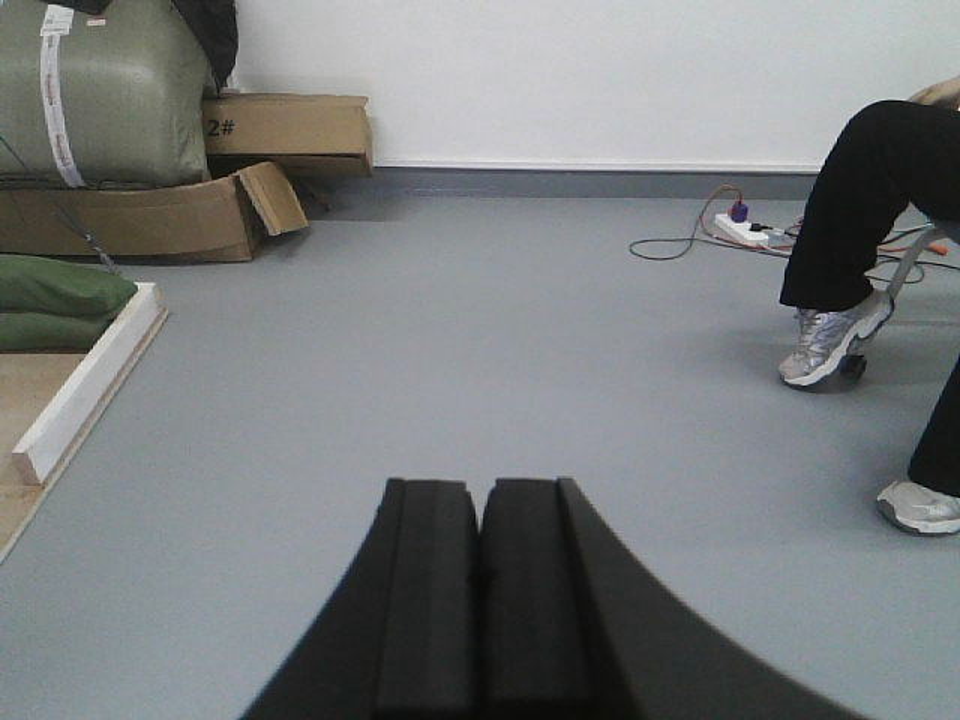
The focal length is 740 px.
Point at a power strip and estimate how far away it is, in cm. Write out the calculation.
Pixel: (738, 231)
Endpoints: (714, 221), (768, 240)
Span in the image = sqrt((768 - 714)^2 + (240 - 221)^2) = 57 px
Actual span ≈ 19.2 cm
Distance = focal length * actual span / span in the image = 740 * 19.2 / 57 = 249.3 cm
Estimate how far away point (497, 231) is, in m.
2.478
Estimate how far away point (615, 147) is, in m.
2.647
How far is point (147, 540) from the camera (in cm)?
130.5
